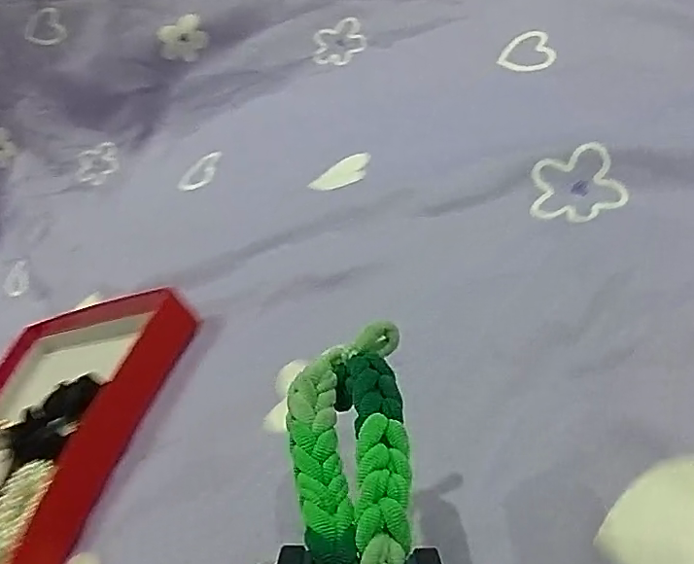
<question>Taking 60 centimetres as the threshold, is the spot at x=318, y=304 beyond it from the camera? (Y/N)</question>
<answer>N</answer>
